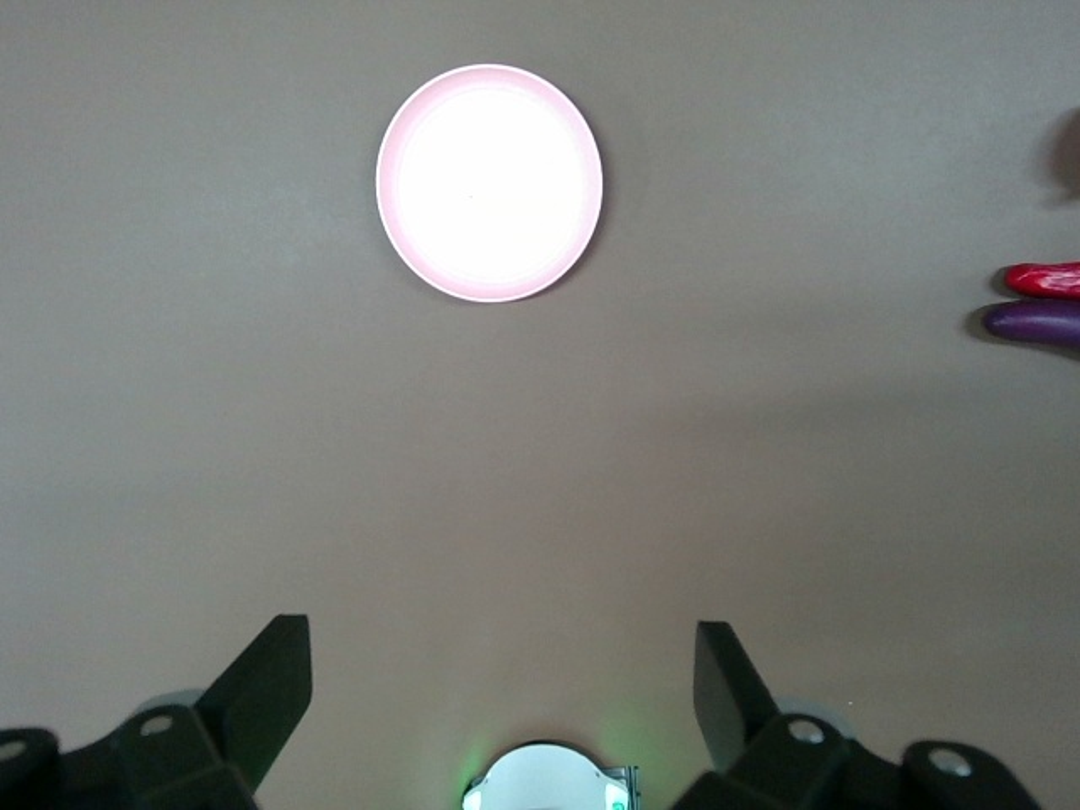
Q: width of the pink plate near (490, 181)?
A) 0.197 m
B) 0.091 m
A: A) 0.197 m
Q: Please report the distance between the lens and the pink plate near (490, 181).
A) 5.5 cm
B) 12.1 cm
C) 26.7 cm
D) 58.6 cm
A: D) 58.6 cm
